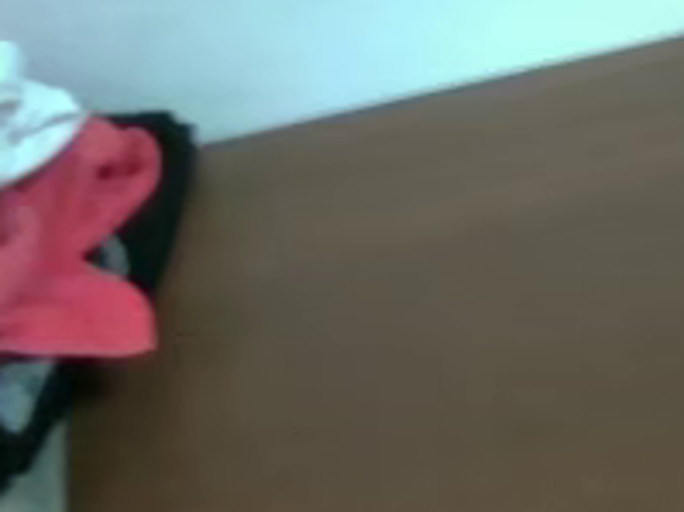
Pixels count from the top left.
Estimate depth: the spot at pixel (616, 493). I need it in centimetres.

35.0 centimetres or so.

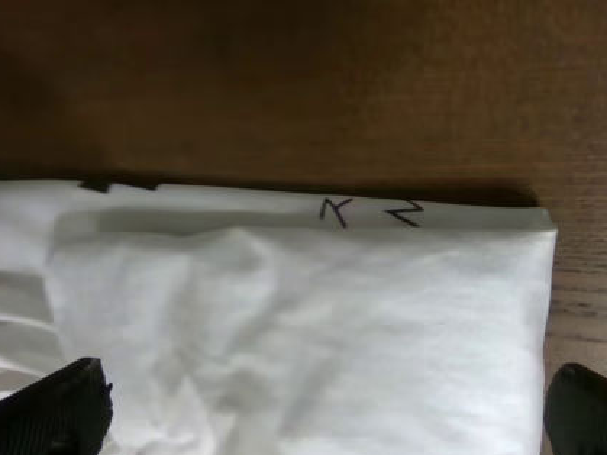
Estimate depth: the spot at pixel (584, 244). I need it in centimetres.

17.1 centimetres or so.

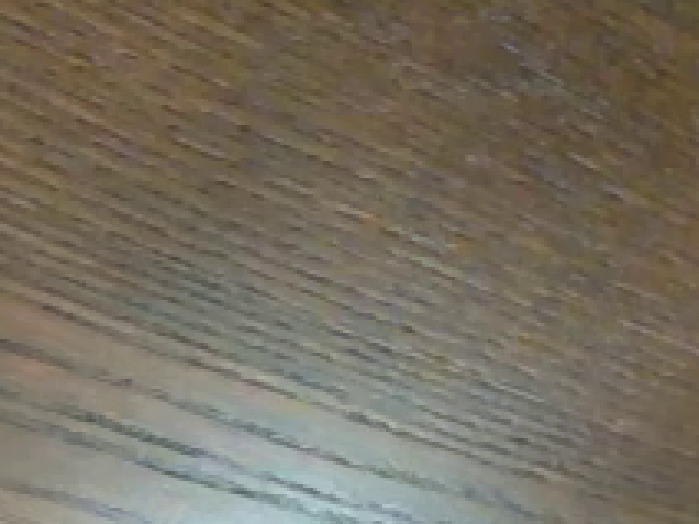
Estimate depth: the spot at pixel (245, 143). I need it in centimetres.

13.9 centimetres or so.

